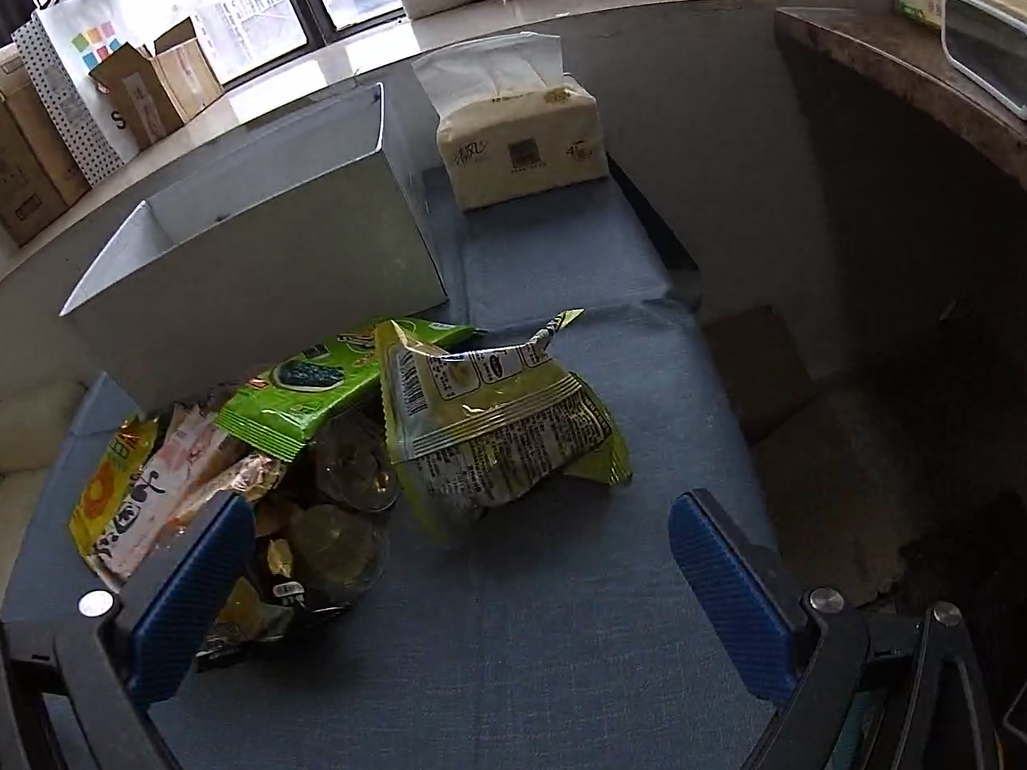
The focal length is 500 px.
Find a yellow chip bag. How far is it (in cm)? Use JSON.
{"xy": [476, 426], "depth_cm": 20.2}
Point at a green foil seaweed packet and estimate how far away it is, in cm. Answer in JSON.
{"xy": [278, 411], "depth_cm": 22.8}
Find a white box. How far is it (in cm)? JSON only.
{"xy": [296, 238], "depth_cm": 29.8}
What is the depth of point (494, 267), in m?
0.361
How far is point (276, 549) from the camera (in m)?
0.201
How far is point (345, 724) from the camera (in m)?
0.172
